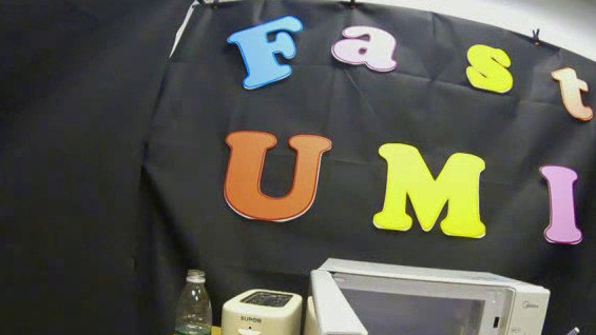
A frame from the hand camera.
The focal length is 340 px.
The surface at x=469, y=293 vs the surface at x=435, y=48, which is nearer the lens? Reply in plain English.
In the comparison between the surface at x=469, y=293 and the surface at x=435, y=48, the closer to the camera is the surface at x=469, y=293.
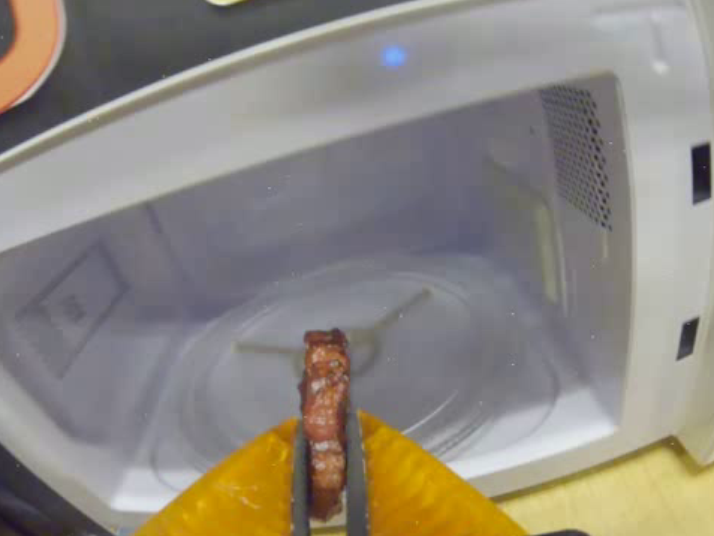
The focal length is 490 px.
The surface at x=460, y=370 vs the surface at x=606, y=361, which is nearer the lens? Reply in plain English.
In the comparison between the surface at x=460, y=370 and the surface at x=606, y=361, the closer to the camera is the surface at x=606, y=361.
